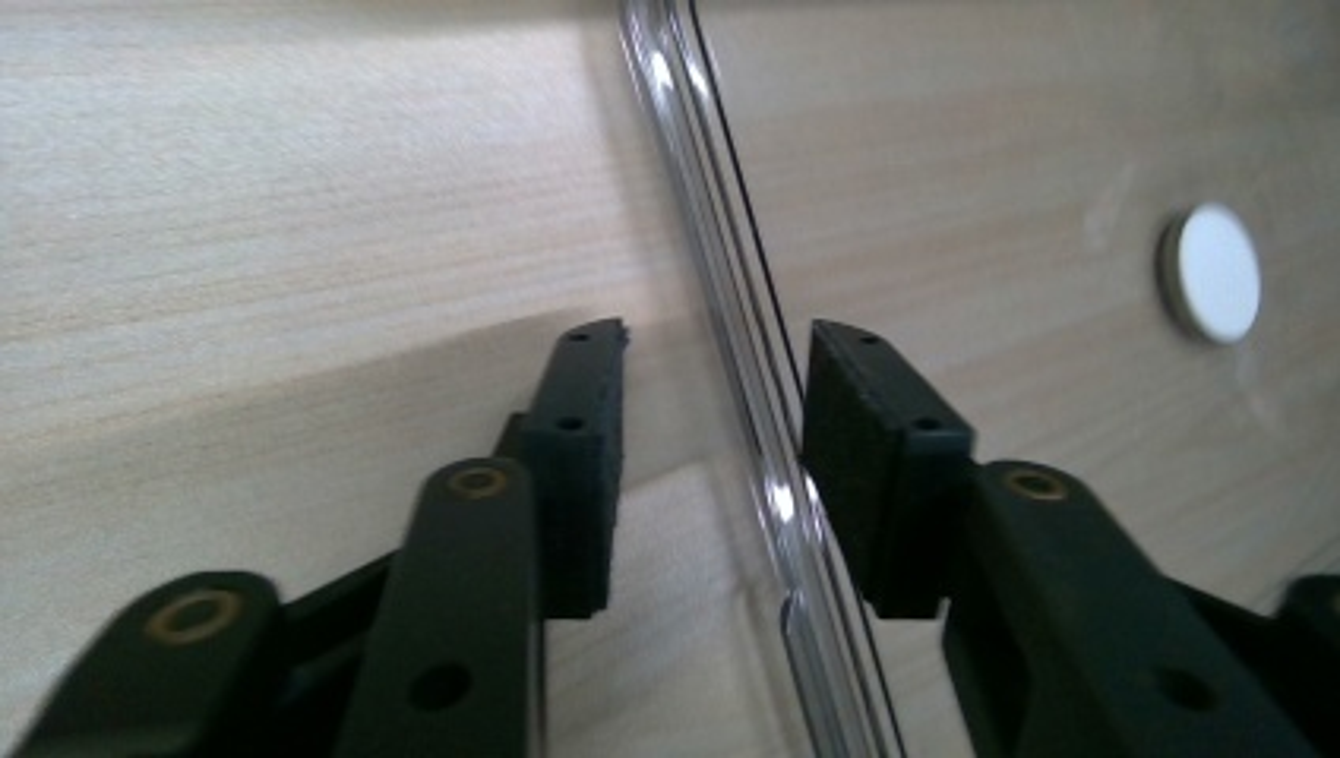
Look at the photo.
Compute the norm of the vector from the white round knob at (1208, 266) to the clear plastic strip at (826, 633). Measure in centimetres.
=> 14.6
